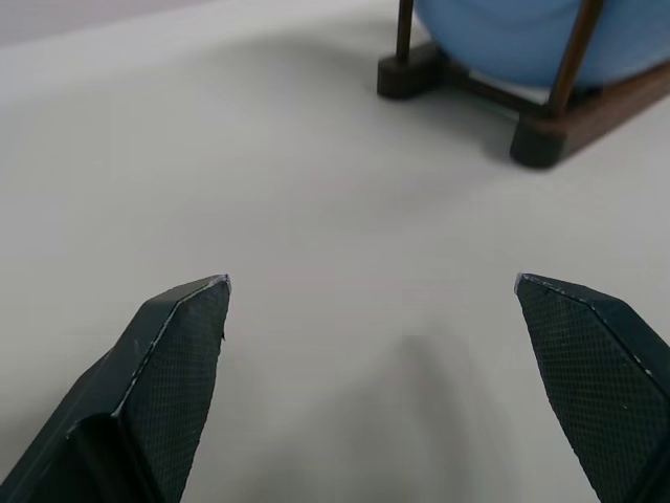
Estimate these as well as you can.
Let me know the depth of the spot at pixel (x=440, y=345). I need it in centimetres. Seen from the camera, the spot at pixel (x=440, y=345) lies at a depth of 12 centimetres.
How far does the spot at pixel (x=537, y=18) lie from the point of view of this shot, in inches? The camera sees the spot at pixel (x=537, y=18) at a depth of 7 inches.
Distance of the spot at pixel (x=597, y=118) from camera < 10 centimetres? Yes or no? no
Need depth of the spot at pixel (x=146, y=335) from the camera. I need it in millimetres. From where the picture was taken, the spot at pixel (x=146, y=335) is about 67 millimetres away.
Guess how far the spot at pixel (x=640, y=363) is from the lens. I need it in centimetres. Relative to the camera, the spot at pixel (x=640, y=363) sits at a depth of 6 centimetres.
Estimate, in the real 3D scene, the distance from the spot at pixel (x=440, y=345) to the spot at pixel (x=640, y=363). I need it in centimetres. Measured point to point, the spot at pixel (x=440, y=345) and the spot at pixel (x=640, y=363) are 6 centimetres apart.
